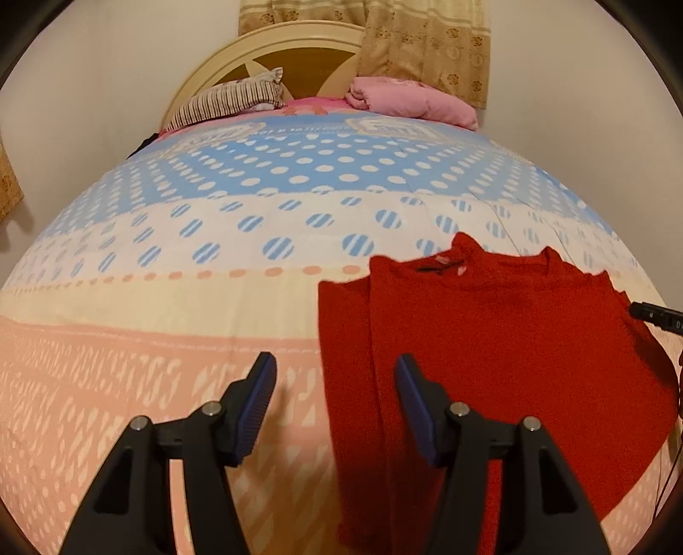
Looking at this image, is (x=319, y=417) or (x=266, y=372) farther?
(x=319, y=417)

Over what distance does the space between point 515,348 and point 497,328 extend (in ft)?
0.07

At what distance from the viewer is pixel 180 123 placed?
0.94 metres

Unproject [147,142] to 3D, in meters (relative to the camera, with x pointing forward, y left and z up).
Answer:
(1.142, 1.189, 0.952)

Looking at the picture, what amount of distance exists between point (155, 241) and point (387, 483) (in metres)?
0.32

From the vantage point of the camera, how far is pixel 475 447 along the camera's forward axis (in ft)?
0.18

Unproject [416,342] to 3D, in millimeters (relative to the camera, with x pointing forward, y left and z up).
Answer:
(154, -52, -32)

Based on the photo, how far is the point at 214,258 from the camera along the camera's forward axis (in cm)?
22.9

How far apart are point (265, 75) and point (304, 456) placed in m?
1.60

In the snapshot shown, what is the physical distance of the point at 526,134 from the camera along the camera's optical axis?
1.27m

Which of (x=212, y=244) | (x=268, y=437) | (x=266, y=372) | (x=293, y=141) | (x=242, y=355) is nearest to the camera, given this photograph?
(x=266, y=372)

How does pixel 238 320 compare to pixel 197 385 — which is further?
pixel 238 320

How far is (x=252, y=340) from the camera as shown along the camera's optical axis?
0.17 metres

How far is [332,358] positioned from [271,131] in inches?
27.35

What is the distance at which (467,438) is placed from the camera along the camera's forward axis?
0.06 m

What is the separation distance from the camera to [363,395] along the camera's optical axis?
0.14m

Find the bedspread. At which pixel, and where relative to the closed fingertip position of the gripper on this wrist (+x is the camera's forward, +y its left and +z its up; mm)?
(171,299), offset (63, 140, 28)

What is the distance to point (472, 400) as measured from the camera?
13.0 centimetres

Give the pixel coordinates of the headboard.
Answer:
[273, 51]
